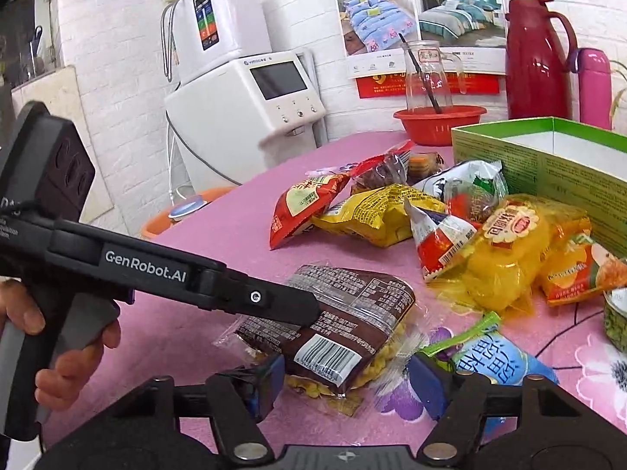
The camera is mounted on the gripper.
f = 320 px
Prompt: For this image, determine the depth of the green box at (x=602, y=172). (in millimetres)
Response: Approximately 172 millimetres.

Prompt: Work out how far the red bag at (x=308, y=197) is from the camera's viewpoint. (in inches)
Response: Approximately 11.2 inches.

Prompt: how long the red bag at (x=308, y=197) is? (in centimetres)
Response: Approximately 9.0 centimetres.

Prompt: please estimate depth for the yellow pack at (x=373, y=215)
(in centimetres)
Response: Approximately 23.0 centimetres.

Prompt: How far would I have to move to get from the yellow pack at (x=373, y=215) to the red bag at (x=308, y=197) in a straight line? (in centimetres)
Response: Approximately 8.2 centimetres.

